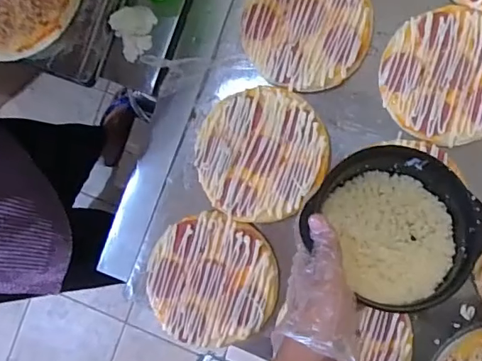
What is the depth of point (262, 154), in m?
0.561
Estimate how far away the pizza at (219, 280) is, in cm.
56.4
